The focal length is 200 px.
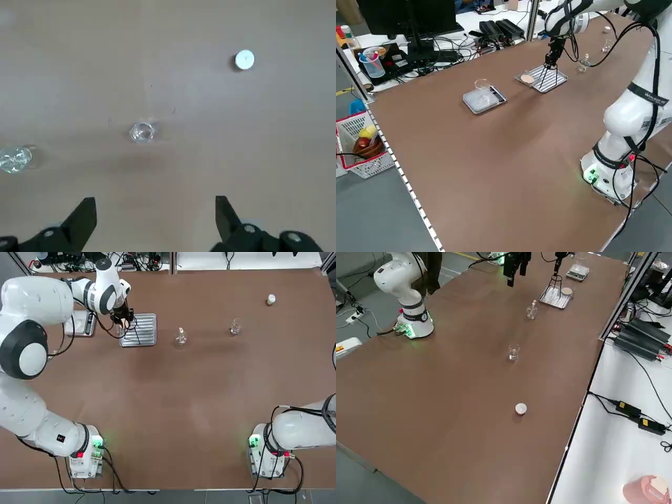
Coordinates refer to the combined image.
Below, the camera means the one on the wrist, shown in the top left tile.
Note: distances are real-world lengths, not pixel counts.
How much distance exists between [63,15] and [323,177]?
36.32 inches

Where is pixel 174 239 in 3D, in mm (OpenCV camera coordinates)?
(17, 367, 658)

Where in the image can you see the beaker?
(141, 132)

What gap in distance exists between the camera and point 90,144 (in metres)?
0.62

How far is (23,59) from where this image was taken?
1.938 ft

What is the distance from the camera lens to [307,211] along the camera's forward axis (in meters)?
0.65

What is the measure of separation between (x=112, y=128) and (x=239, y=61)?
1.366ft

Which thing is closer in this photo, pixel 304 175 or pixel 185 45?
pixel 185 45

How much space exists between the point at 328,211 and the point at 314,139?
0.24 m

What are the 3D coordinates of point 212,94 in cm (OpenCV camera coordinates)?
(13.1, -9.5, 60.2)

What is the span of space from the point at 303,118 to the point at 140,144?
500 mm

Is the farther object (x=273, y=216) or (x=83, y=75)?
(x=273, y=216)

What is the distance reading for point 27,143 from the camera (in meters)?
0.62

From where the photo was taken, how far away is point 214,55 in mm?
589

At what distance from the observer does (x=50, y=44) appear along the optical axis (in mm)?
586

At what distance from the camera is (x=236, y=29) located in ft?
1.90

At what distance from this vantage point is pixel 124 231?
65.4 centimetres

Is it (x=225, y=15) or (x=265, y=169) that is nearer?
(x=225, y=15)
